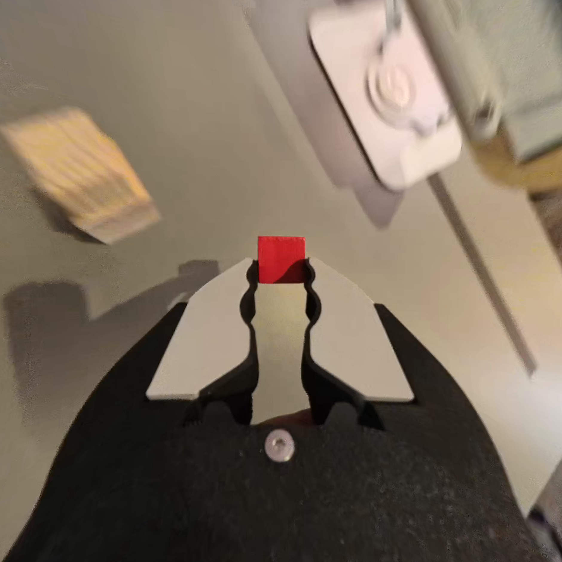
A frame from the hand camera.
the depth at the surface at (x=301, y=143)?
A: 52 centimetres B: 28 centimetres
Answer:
B
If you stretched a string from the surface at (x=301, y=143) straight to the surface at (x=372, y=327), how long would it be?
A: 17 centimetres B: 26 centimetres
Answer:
B
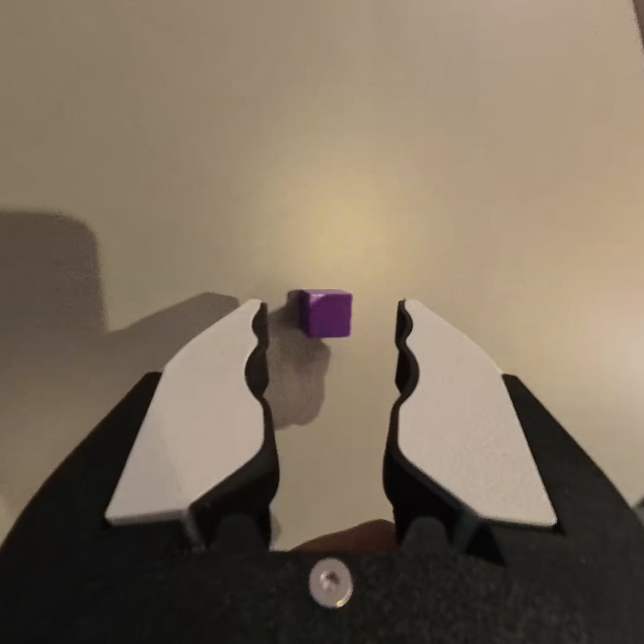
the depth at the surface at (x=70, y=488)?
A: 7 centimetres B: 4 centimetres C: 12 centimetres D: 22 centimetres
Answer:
A
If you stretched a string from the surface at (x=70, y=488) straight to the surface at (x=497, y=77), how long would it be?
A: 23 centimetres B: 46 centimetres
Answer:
A
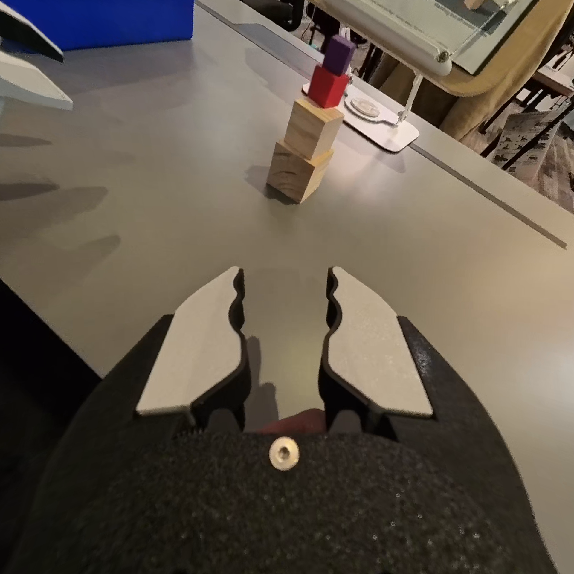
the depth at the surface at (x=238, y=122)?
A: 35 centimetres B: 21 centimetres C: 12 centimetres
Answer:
A
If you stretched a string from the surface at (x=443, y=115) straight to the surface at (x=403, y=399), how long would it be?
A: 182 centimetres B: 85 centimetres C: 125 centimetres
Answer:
A
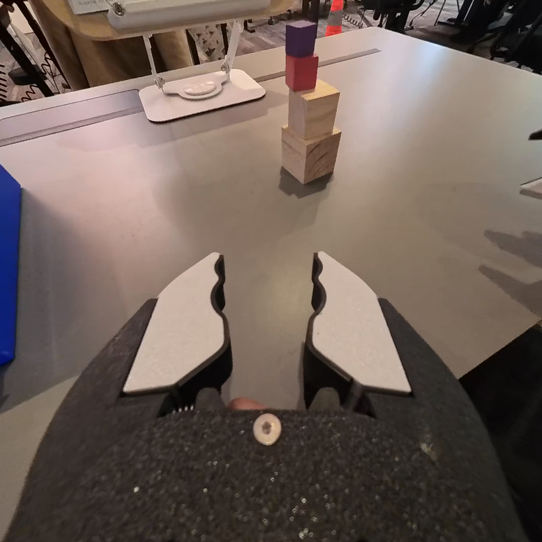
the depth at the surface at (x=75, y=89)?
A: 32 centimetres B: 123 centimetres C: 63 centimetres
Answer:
B
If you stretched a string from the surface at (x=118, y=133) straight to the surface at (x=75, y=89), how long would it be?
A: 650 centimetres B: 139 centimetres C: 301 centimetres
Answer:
B
